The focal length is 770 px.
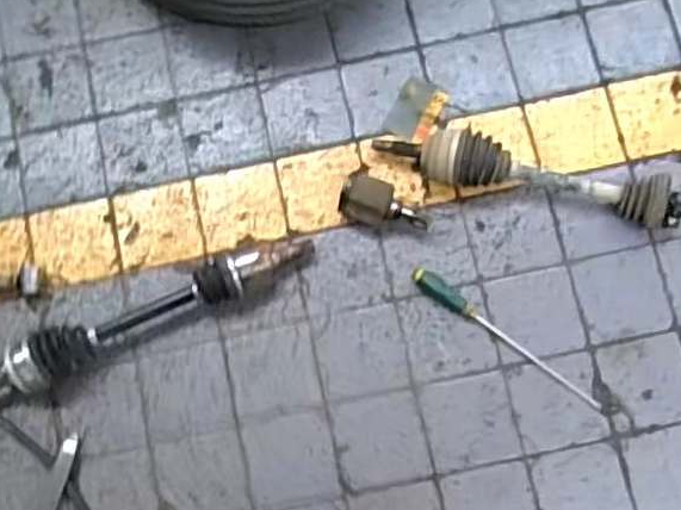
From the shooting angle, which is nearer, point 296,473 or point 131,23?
point 296,473

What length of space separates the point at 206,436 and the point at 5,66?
786mm

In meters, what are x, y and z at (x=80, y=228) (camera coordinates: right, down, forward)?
(-0.462, -0.042, 1.388)

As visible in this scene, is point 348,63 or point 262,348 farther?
point 348,63

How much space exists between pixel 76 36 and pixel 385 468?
0.973 metres

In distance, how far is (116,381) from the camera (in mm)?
1303

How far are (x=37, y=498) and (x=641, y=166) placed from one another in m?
1.191

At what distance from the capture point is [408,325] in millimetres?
1312

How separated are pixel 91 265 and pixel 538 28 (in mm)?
923

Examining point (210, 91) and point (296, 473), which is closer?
point (296, 473)

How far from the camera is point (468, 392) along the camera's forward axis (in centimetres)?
127.7

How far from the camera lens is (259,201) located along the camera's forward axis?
4.549 feet

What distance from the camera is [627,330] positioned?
1.301m

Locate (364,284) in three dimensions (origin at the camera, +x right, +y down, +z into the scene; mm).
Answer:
(41, 55, 1334)

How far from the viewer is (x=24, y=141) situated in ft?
4.689

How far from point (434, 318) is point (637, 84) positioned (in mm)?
580

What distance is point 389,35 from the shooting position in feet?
4.838

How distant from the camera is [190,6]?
1.380 m

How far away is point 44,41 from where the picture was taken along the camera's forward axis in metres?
1.489

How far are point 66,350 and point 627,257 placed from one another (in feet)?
3.151

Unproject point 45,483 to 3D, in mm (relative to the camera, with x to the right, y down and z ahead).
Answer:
(-491, 384, 1257)
